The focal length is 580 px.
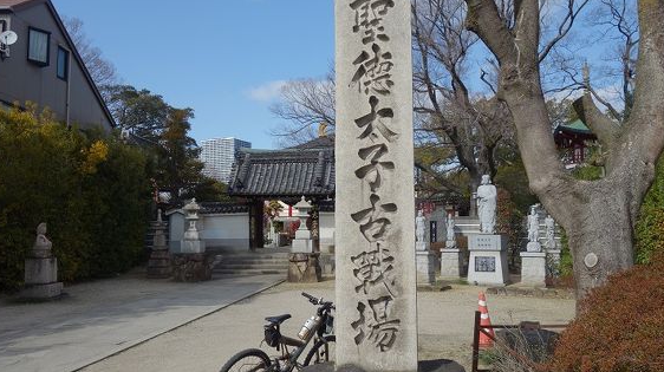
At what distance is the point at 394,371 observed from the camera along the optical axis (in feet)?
14.1

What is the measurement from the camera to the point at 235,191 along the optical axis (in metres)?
22.5

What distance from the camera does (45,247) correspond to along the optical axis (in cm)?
1293

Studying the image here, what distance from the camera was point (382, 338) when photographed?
434 cm

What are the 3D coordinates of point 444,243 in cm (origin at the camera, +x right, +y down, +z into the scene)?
(407, 209, 2093)

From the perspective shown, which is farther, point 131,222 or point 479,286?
point 131,222

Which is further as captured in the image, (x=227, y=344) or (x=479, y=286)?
(x=479, y=286)

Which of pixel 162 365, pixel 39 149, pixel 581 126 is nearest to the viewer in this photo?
pixel 162 365

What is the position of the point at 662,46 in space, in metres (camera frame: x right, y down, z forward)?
(3.48, -1.47, 6.06)

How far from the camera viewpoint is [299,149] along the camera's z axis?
2496 centimetres

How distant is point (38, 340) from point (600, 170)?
1576 cm

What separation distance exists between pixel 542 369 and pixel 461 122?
2134cm

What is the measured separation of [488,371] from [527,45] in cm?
352

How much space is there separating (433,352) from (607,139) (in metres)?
3.39

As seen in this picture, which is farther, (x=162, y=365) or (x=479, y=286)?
(x=479, y=286)

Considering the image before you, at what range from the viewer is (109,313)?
11.4 meters

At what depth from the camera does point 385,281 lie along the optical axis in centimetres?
435

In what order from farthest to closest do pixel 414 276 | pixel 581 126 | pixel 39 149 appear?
pixel 581 126 > pixel 39 149 > pixel 414 276

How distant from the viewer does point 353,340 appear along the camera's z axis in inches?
172

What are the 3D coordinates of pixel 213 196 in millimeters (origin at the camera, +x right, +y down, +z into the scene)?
(-6227, 555, 30421)

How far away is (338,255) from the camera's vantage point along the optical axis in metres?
4.41

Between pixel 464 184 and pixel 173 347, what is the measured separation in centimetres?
2481

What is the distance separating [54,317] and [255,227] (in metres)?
12.8
